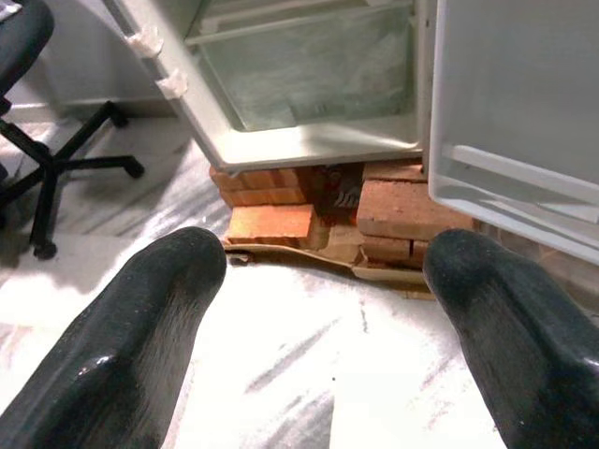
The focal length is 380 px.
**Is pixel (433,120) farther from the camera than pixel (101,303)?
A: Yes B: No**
A

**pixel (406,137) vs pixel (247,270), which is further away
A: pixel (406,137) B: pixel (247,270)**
B

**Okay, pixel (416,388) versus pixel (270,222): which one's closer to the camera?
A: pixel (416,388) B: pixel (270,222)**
A

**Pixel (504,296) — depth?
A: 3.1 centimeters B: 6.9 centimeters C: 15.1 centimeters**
B

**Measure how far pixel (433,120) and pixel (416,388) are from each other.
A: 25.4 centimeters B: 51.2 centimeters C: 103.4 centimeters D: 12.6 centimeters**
B

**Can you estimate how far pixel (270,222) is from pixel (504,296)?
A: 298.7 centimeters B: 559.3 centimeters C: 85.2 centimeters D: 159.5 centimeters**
C

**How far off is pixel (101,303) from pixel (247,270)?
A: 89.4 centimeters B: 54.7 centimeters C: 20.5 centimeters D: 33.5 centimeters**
A

